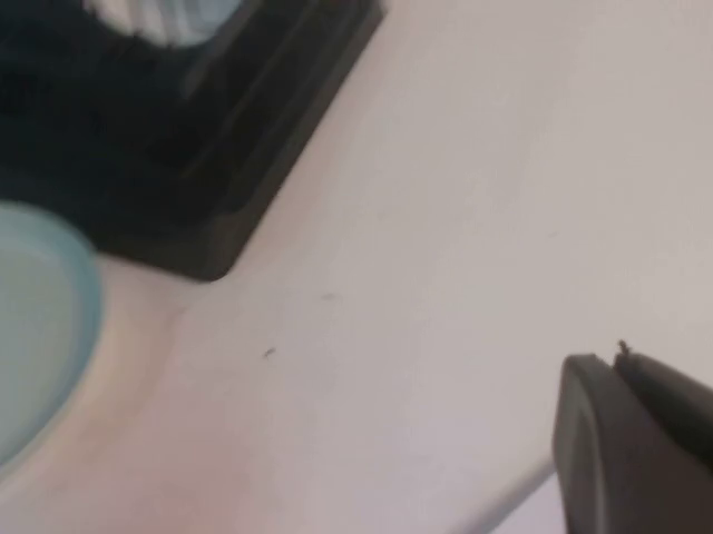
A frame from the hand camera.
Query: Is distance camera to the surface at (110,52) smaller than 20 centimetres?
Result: no
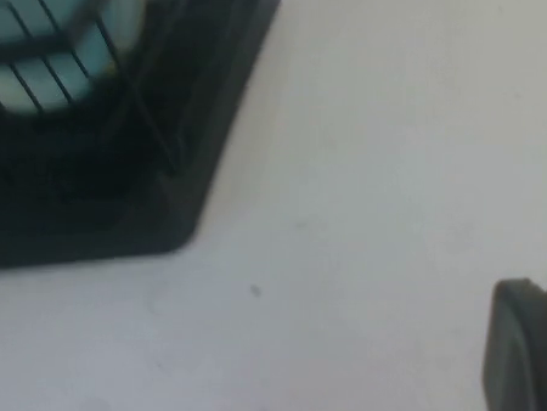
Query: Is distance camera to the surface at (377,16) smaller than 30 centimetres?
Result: no
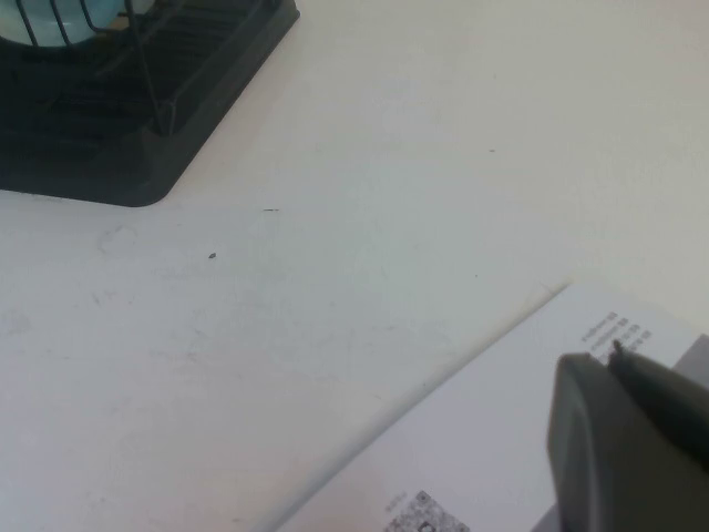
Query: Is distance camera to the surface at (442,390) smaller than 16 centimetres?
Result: no
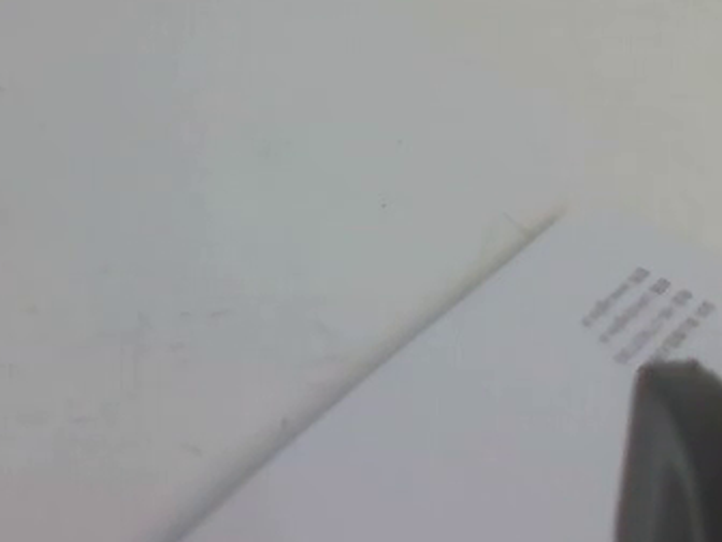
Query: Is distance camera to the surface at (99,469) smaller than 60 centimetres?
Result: yes
